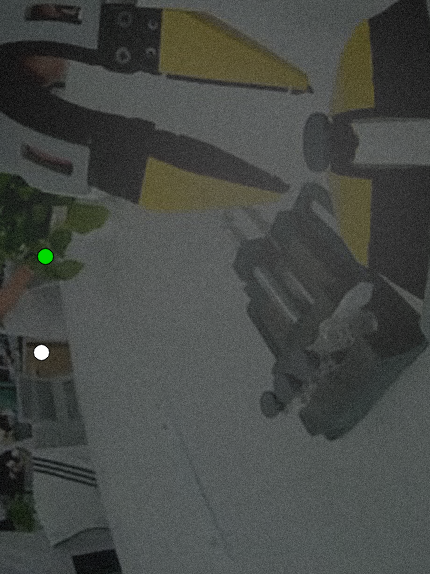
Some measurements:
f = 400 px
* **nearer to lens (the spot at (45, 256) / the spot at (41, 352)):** spot at (45, 256)
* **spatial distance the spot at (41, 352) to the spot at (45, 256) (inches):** 129.2
